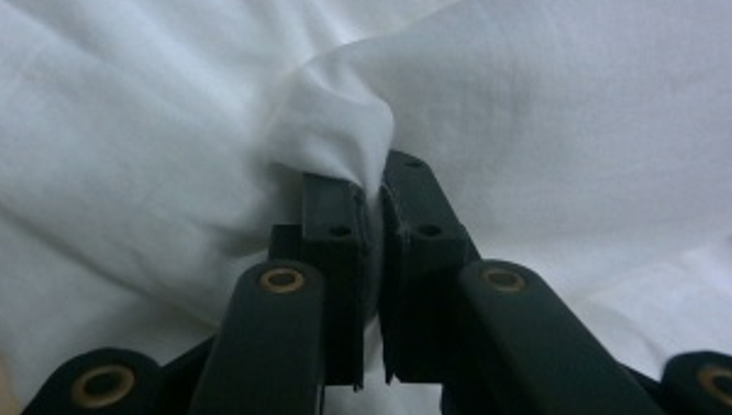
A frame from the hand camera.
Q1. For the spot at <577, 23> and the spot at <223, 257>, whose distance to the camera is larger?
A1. spot at <577, 23>

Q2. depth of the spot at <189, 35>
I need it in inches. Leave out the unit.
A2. 4.5

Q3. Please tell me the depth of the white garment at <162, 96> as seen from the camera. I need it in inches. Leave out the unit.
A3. 4.1

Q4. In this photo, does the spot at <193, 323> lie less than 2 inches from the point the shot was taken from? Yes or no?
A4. No.

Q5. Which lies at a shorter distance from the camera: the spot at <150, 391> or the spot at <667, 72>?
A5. spot at <150, 391>

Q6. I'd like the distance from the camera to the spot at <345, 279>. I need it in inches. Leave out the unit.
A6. 3.2

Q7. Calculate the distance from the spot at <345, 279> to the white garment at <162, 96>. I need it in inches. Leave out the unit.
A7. 2.2

